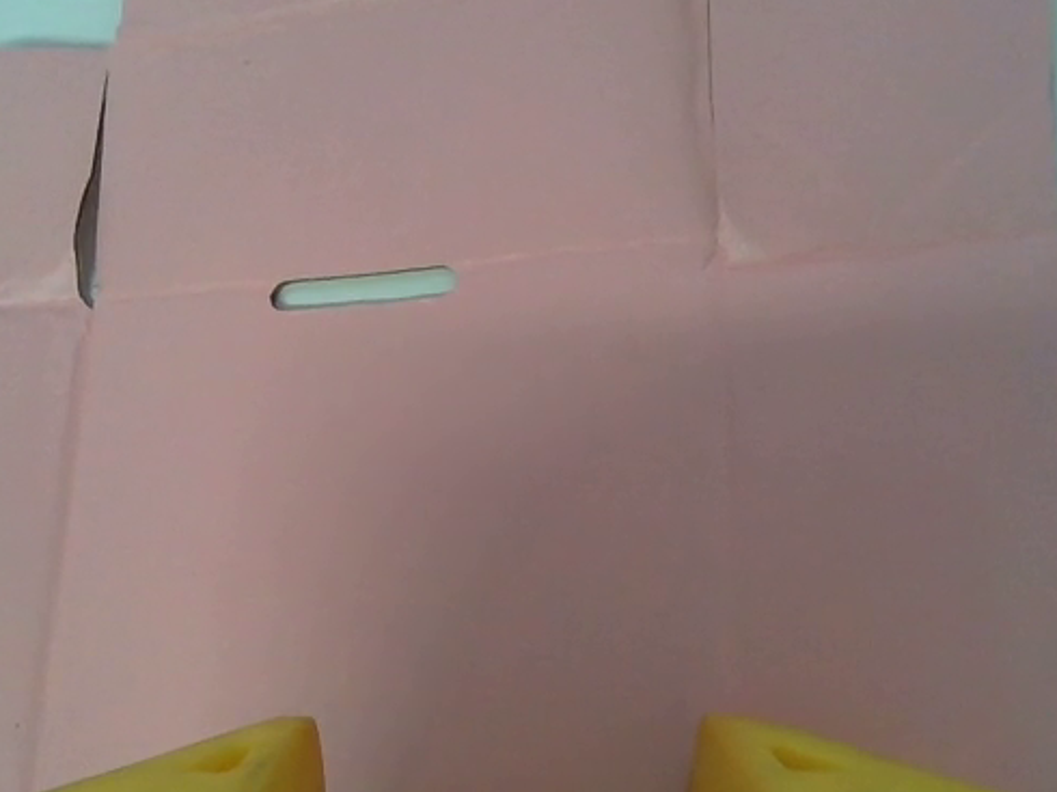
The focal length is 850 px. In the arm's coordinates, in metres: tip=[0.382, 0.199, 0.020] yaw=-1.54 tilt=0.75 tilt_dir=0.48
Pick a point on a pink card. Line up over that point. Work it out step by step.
Pink card: pixel (557, 499)
Going straight down, the gripper lands at: (534, 746)
Gap right in the image ≈ 0.003 m
Gap up in the image ≈ 0.029 m
Image right, in the arm's axes = (cos(yaw), sin(yaw)) = (cos(-1.54), sin(-1.54)) = (0.031, -1.000)
Image up, in the arm's axes = (-sin(yaw), cos(yaw)) = (1.000, 0.031)
Move = gap right × image right + gap up × image up = 0.003 × (0.031, -1.000) + 0.029 × (1.000, 0.031) = (0.029, -0.002) m
Target = tip + move = (0.382, 0.199) + (0.029, -0.002) = (0.411, 0.197) m
Length of the move = √(0.029² + (-0.002)²) = 0.029 m
Lined up already (within 0.02 m)? 0.029 ≥ 0.02, so no
